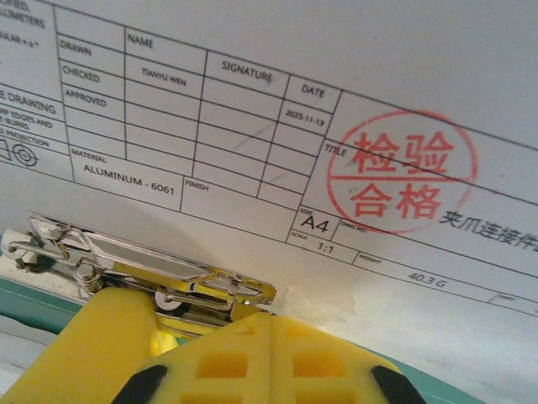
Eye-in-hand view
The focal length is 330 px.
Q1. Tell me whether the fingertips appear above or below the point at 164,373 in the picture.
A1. above

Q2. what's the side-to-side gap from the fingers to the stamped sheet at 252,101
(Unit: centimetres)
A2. 0.3 centimeters left

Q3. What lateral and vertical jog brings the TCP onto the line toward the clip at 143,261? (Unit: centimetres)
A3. 3.3 centimeters left and 2.3 centimeters up

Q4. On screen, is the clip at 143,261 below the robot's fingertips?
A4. no

